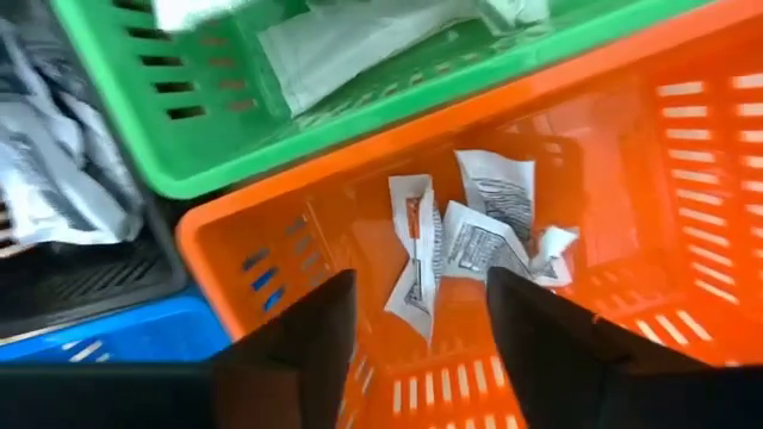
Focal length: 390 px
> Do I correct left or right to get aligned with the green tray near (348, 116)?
left
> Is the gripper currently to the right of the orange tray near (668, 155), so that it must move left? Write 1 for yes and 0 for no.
0
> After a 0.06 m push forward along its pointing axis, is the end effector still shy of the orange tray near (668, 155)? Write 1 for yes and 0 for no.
0
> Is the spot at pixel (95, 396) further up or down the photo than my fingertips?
down
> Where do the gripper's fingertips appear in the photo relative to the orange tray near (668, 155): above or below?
below
